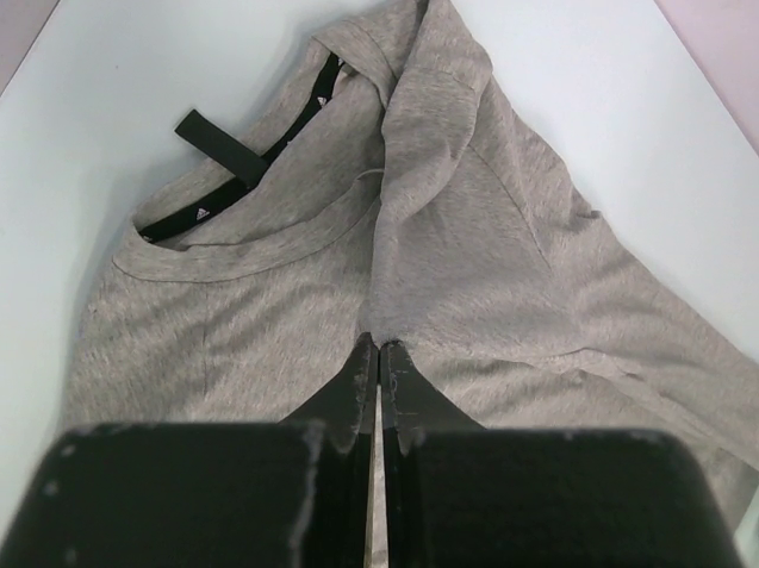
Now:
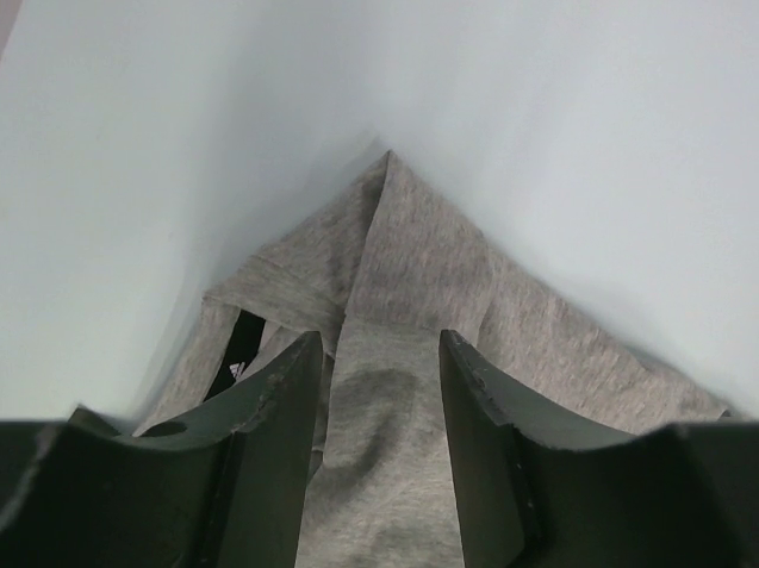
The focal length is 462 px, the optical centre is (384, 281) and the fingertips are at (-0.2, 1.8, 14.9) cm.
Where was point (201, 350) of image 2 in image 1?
[299, 80]
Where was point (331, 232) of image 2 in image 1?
[396, 18]
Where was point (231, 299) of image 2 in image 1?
[330, 44]
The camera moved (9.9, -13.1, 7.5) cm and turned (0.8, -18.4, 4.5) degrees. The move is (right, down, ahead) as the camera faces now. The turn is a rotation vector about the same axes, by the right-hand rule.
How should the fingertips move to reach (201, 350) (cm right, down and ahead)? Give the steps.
Match in image 1: (299, 80)
Lens distortion: small
With the camera's turn undone = (299, 80) rotated by (-0.8, 18.4, -4.5) degrees = (434, 91)
Parallax in y = 91 - 350 = -259 px
Pixels from centre = 91 - 281 = -190 px
Depth = (focal length × move down - pixels from centre × move ahead) / parallax = (462 × (-13.1) - (-190) × 7.5) / (-259) = (-6052.2 - (-1425)) / (-259) = -4627.2 / (-259) = 17.9 cm
Right of the camera = (x - centre x) × depth / focal length = (201 - 384) × 17.9 / 462 = -7.1 cm
Down from the camera = (y - centre y) × depth / focal length = (350 - 281) × 17.9 / 462 = 2.7 cm
From the fingertips = (right, down, depth) - fingertips = (-7.1, 2.7, 17.9) - (-0.2, 1.8, 14.9) = (-6.9, 0.9, 3.0) cm
Would closing now pinch that exact spot? no
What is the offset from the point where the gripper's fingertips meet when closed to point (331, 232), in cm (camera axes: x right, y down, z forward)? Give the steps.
Match in image 1: (396, 18)
Lens distortion: small
With the camera's turn undone = (396, 18) rotated by (-0.8, 18.4, -4.5) degrees = (528, 6)
Parallax in y = 6 - 232 = -226 px
Pixels from centre = 6 - 281 = -275 px
Depth = (focal length × move down - pixels from centre × move ahead) / parallax = (462 × (-13.1) - (-275) × 7.5) / (-226) = (-6052.2 - (-2062.5)) / (-226) = -3989.7 / (-226) = 17.7 cm
Right of the camera = (x - centre x) × depth / focal length = (331 - 384) × 17.7 / 462 = -2.0 cm
Down from the camera = (y - centre y) × depth / focal length = (232 - 281) × 17.7 / 462 = -1.9 cm
From the fingertips = (right, down, depth) - fingertips = (-2.0, -1.9, 17.7) - (-0.2, 1.8, 14.9) = (-1.8, -3.7, 2.8) cm
Would closing now pinch that exact spot? no
